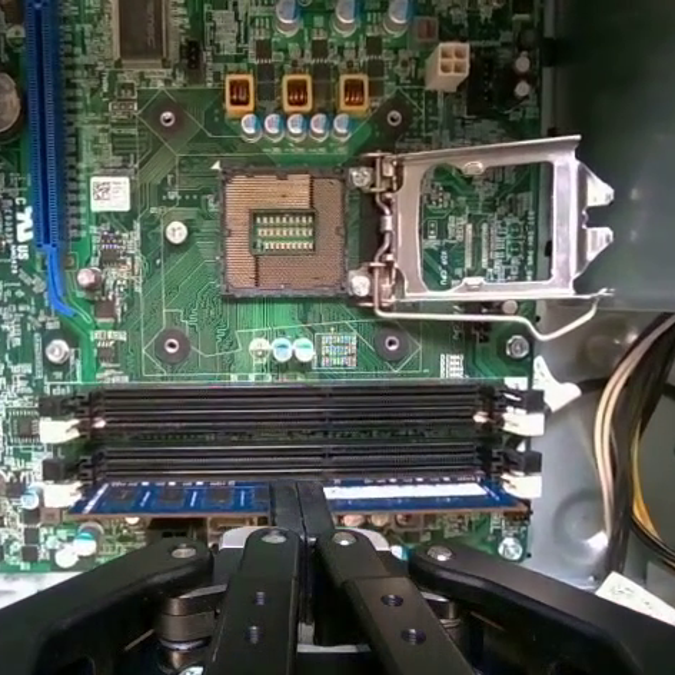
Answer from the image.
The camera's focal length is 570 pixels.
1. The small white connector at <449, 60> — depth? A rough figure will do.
Approximately 0.17 m.
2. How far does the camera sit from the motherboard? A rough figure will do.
Approximately 0.19 m.
